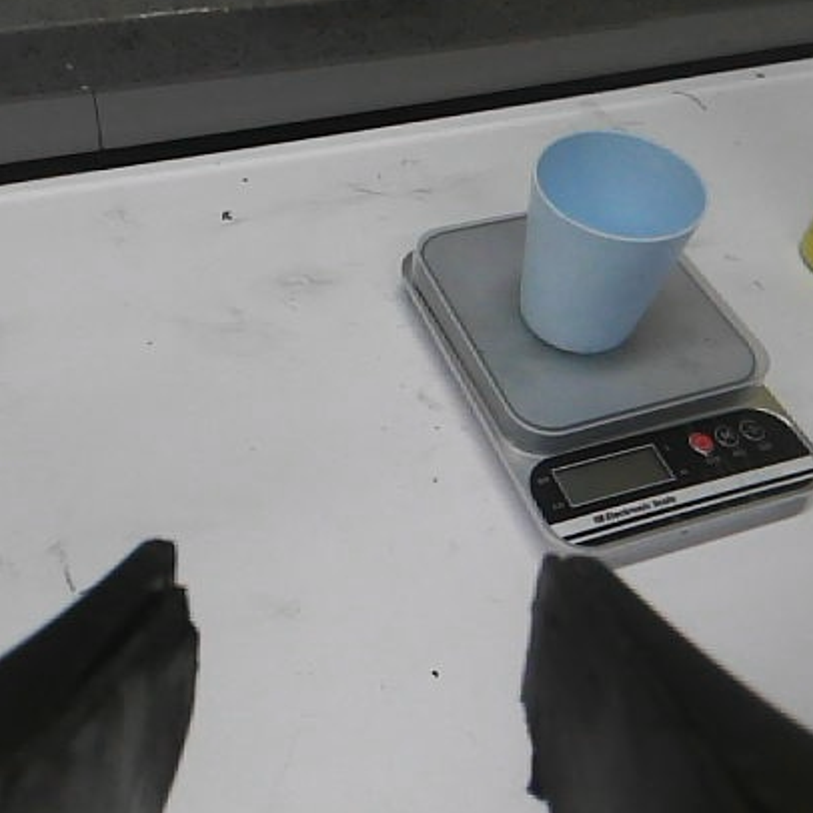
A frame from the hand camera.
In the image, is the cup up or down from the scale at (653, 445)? Up
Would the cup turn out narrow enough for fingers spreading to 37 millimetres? No
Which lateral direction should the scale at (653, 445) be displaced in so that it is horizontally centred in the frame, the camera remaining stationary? Left
